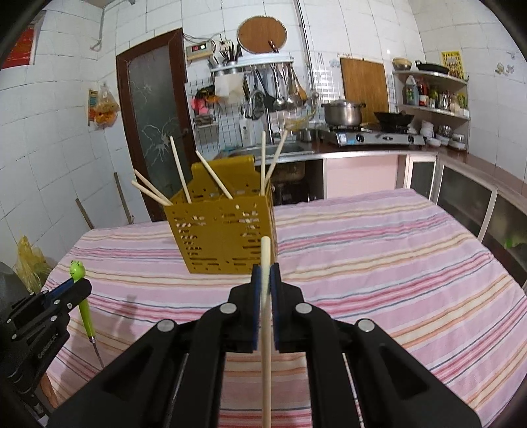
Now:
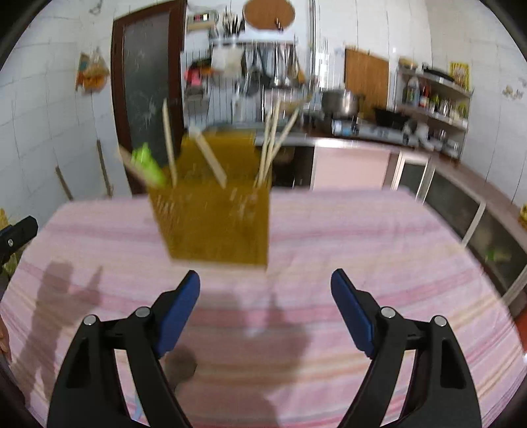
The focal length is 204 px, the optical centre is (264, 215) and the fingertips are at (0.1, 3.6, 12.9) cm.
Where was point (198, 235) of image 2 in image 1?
[212, 248]
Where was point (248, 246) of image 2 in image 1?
[256, 253]
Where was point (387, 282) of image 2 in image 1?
[391, 276]
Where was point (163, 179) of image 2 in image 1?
[179, 200]
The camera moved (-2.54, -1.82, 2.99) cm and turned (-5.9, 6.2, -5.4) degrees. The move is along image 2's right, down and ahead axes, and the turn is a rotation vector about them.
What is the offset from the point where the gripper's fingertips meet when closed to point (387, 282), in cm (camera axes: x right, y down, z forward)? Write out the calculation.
In image 1: (391, 276)
Lens distortion: large, but it mostly cancels out here
Corrected for the turn = (391, 276) rotated by (5.9, -6.2, 5.4) degrees = (355, 261)
Disparity in x = 355 - 387 = -32 px
Pixels from centre = 355 - 264 = 91 px
Depth = (focal length * move right - pixels from centre * move ahead) / disparity = (204 * (-2.54) - 91 * 2.99) / (-32) = (-518.16 - 272.09) / (-32) = -790.25 / (-32) = 24.7 cm
Right of the camera: about 18.0 cm
Down from the camera: about 9.8 cm
Offset = (right, down, depth) - fingertips = (18.0, 9.8, 24.7) - (0.1, 3.6, 12.9) = (17.9, 6.2, 11.8) cm
Between the fingers? no
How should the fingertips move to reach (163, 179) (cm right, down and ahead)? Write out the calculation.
In image 1: (179, 200)
Lens distortion: too large to triangulate
Estimated depth: about 24.7 cm
Right of the camera: about -13.6 cm
Down from the camera: about -4.9 cm
Offset = (right, down, depth) - fingertips = (-13.6, -4.9, 24.7) - (0.1, 3.6, 12.9) = (-13.7, -8.5, 11.8) cm
Between the fingers? no
